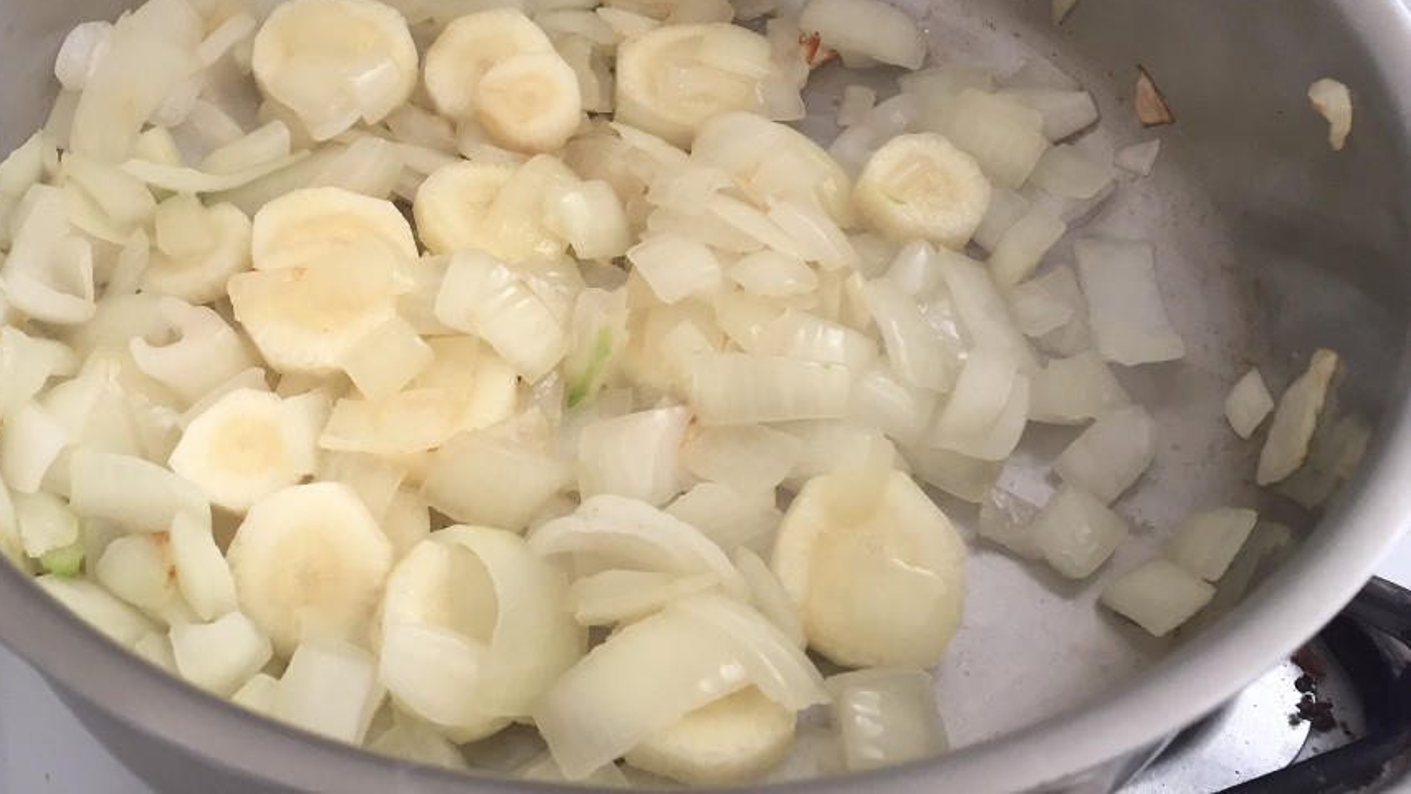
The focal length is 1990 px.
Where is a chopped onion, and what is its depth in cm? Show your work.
Pixel: (634, 688)
Opposite edges: (546, 741), (727, 636)
Span in pixels = sqrt((727 - 546)**2 + (741 - 636)**2) = 209 px
Physical span ~ 3.5 cm
Distance from the camera = focal length * physical span / span in pixels = 1990 * 3.5 / 209 = 33.3 cm
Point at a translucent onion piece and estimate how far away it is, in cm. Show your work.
Pixel: (634, 541)
Opposite edges: (541, 525), (745, 583)
Span in pixels = sqrt((745 - 541)**2 + (583 - 525)**2) = 212 px
Physical span ~ 3.7 cm
Distance from the camera = focal length * physical span / span in pixels = 1990 * 3.7 / 212 = 34.7 cm
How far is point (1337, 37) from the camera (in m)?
0.373
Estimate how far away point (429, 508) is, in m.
0.371
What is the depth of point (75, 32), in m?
0.418
